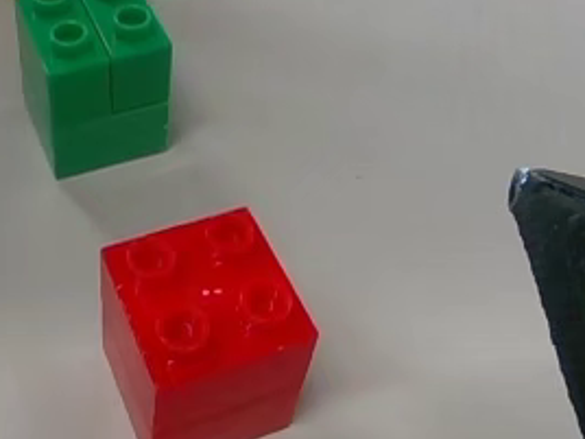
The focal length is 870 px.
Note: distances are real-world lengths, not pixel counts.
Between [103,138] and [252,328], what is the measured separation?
0.075 metres

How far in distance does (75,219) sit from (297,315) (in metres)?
0.073

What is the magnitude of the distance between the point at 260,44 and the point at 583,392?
0.169m

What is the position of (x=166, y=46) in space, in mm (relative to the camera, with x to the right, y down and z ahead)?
(-28, -39, 191)

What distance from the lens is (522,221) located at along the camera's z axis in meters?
0.106

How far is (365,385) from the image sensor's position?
187 mm

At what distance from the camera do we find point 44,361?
17.9cm

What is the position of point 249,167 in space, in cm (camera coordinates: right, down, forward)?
(-1.1, -1.3, 22.1)

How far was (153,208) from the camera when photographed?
20.9 cm

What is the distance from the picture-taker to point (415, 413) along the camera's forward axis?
0.185 m

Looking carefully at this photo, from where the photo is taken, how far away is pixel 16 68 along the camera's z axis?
0.228m

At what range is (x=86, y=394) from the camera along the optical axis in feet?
0.579

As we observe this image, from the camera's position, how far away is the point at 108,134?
204 mm

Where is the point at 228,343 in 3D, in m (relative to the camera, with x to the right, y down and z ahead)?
(-0.011, 0.021, 0.150)

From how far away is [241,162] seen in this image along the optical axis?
0.221 metres
